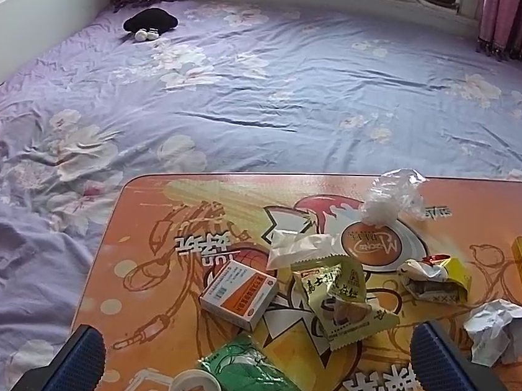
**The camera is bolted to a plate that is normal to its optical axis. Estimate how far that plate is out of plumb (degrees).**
41

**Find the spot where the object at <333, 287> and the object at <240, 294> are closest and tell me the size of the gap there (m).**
0.017

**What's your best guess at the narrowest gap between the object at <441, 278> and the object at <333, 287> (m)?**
0.039

